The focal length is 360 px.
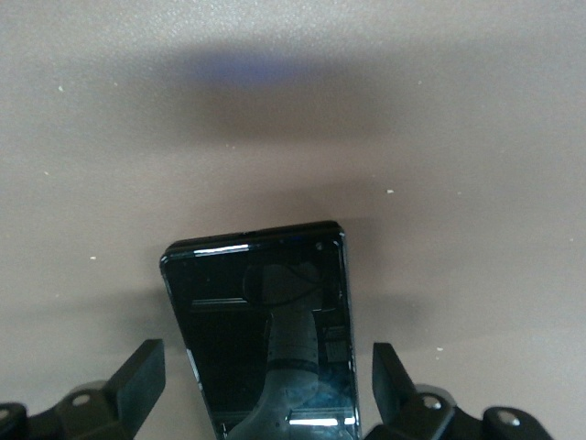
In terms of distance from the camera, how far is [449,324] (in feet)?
0.530

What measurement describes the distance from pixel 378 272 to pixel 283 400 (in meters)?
0.071

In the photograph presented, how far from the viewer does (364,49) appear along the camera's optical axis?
0.114 metres

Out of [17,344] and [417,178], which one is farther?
[17,344]

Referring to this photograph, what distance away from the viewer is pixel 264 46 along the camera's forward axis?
0.368 feet

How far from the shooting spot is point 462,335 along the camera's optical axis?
16.5 centimetres

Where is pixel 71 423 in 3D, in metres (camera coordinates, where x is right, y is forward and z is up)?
(-0.061, 0.096, -0.055)

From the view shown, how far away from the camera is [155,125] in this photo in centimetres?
12.1

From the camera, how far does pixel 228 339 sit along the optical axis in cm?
14.8

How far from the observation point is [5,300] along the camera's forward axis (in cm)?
14.8

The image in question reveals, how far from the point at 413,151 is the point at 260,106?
0.186 feet

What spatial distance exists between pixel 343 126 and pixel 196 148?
0.172 feet

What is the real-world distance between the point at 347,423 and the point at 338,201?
0.105 meters

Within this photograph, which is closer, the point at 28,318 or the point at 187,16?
the point at 187,16

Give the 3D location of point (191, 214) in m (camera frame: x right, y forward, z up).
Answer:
(-0.040, 0.135, 0.003)

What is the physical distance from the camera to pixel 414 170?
5.15 inches

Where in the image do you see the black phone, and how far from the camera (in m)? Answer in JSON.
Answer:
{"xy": [265, 322], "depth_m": 0.144}

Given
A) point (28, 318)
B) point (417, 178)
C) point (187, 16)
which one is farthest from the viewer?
point (28, 318)
